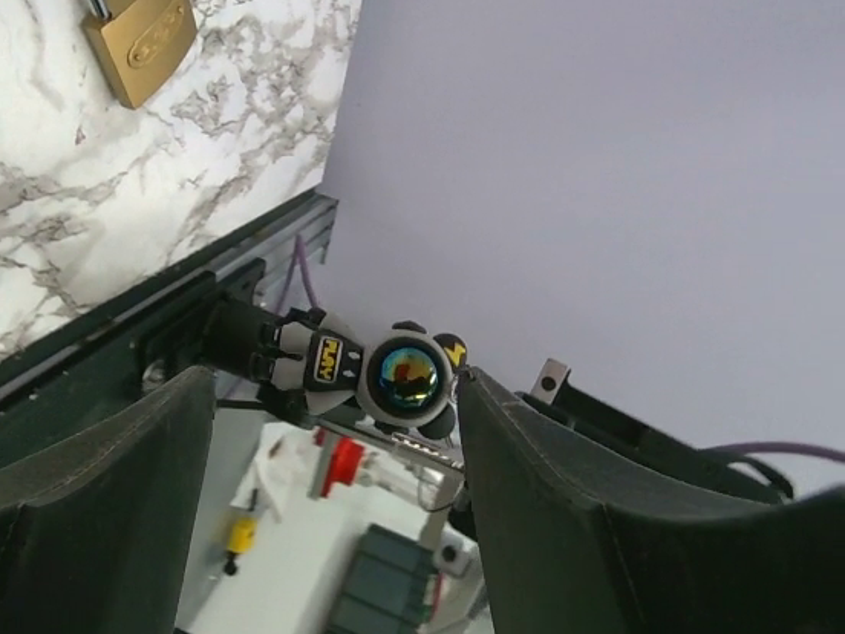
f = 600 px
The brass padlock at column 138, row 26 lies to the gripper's left.
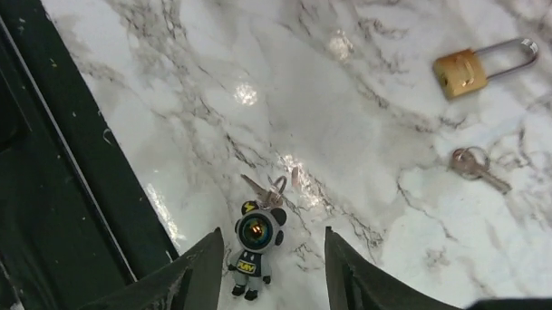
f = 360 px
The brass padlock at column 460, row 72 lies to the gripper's right.
